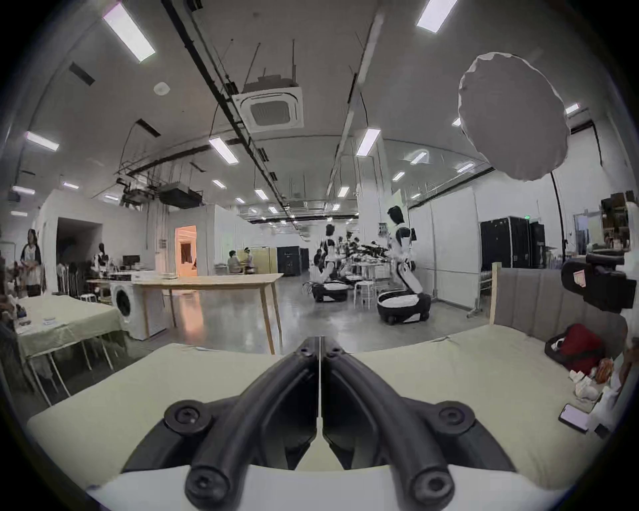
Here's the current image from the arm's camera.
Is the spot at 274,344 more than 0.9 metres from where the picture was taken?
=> yep
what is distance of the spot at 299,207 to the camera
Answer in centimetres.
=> around 889.7 centimetres
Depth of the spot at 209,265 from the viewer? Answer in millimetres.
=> around 6188 millimetres
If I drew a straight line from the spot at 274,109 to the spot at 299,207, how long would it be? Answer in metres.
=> around 6.554 metres
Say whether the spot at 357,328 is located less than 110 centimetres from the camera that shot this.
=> nope
